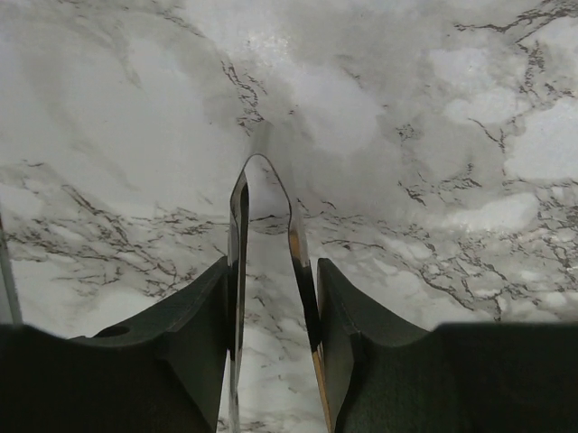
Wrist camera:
Q: please estimate depth for the spot at pixel [362, 98]
[mm] Format: JSON
A: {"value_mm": 146}
Q: Which is closer: the spot at pixel [504, 292], the spot at pixel [454, 69]? Format: JSON
A: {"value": "spot at pixel [454, 69]"}
Q: Is the spot at pixel [349, 325] further back in the scene than the spot at pixel [148, 115]? Format: JSON
A: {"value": false}
Q: what is distance between the spot at pixel [362, 98] and the spot at pixel [148, 115]
[mm] Format: JSON
A: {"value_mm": 94}
Q: Tell me which of the spot at pixel [349, 345] and the spot at pixel [542, 294] sits nearer to the lens. Format: JSON
A: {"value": "spot at pixel [349, 345]"}
Q: How far is the spot at pixel [504, 292] from the spot at pixel [349, 345] (mm)? Format: JSON
A: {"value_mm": 152}
